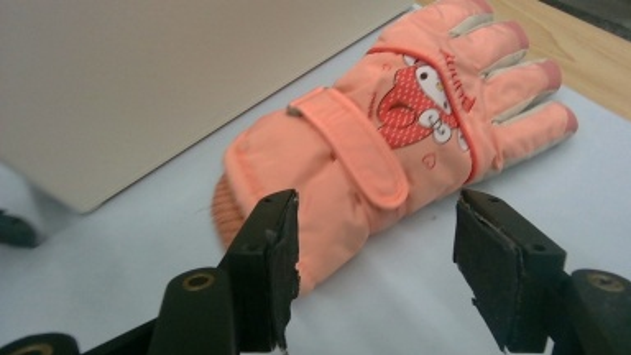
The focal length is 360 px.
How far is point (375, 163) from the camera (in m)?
0.162
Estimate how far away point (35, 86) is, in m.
0.155
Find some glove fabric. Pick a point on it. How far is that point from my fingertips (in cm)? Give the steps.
Where the fingertips would meet: pixel (376, 217), depth ≈ 11.2 cm
Glove fabric: pixel (434, 115), depth ≈ 16.8 cm
Ahead = object depth − fingertip depth = 16.8 − 11.2 = 5.6 cm
Right of the fingertips ≈ 3.2 cm
Down from the fingertips ≈ -4.5 cm
Distance = √(ahead² + right² + down²) = √(5.6² + 3.2² + (-4.5)²) = 7.9 cm
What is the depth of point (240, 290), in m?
0.074
